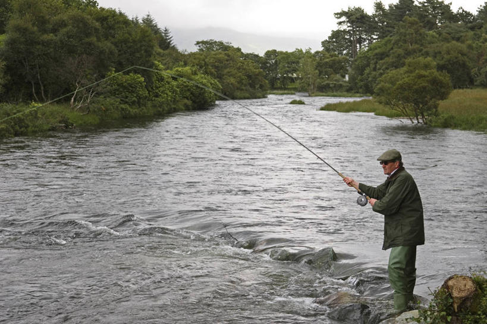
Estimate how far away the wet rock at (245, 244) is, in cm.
1031.2
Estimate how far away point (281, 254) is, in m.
9.555
